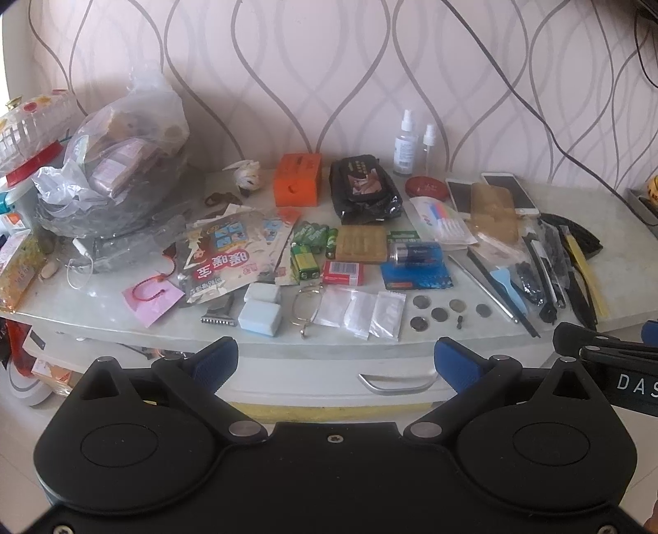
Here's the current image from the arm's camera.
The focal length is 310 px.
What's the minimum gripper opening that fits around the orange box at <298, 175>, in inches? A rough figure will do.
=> approx. 3 inches
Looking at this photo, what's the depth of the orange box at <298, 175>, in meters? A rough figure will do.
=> approx. 0.44 meters
